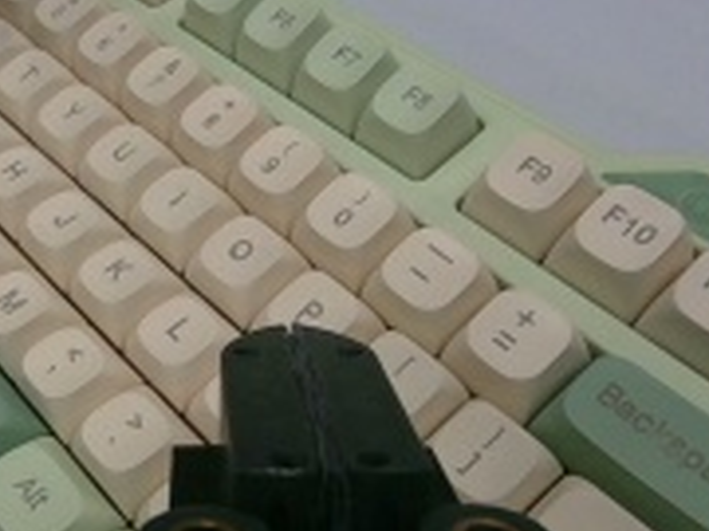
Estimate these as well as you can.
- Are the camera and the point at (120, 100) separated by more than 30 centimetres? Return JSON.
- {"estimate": false}
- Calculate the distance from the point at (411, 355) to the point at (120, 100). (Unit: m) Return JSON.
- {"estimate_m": 0.092}
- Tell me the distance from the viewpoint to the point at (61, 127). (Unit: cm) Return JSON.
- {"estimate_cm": 18.0}
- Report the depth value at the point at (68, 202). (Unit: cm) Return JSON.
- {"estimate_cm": 16.7}
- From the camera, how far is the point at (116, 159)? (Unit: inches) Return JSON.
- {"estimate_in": 6.8}
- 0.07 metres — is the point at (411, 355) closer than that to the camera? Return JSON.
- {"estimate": false}
